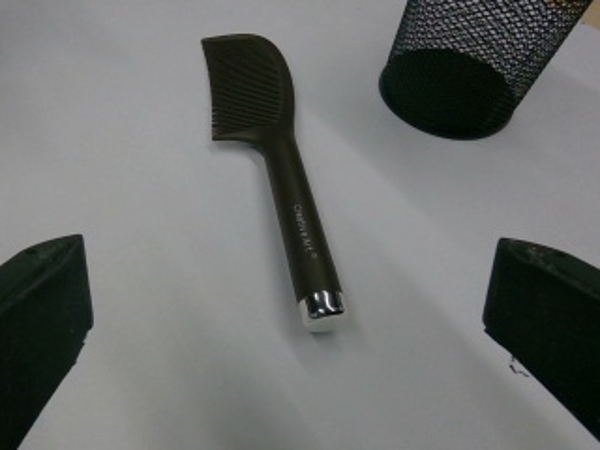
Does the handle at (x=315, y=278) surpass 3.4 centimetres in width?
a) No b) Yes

a

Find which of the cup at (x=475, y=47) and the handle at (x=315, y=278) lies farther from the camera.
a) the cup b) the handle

a

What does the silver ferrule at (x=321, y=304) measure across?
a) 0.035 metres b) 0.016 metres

b

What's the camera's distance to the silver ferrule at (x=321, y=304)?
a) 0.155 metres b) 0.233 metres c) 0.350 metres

a

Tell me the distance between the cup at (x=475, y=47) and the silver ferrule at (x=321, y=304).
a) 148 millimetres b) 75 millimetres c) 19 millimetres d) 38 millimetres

a

